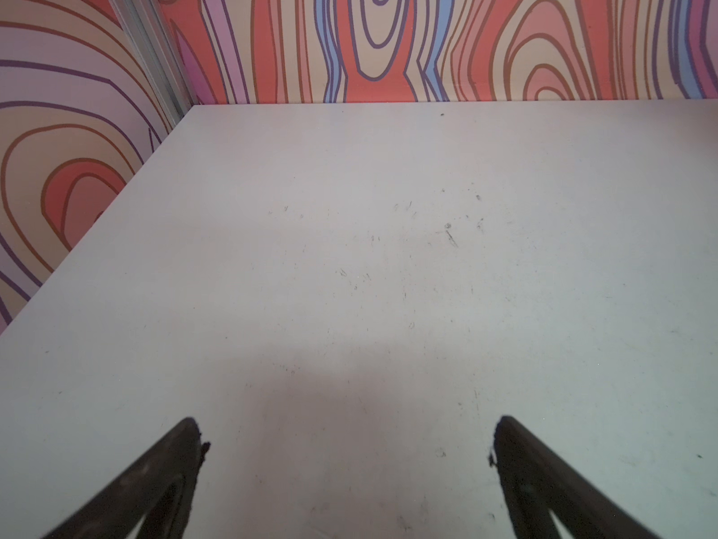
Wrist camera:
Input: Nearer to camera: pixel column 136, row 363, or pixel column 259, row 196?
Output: pixel column 136, row 363
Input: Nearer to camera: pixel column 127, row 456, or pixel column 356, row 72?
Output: pixel column 127, row 456
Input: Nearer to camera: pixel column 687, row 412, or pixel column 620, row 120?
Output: pixel column 687, row 412
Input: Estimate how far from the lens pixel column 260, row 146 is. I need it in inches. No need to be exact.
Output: approximately 13 inches
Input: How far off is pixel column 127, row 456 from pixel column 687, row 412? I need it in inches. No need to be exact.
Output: approximately 11 inches
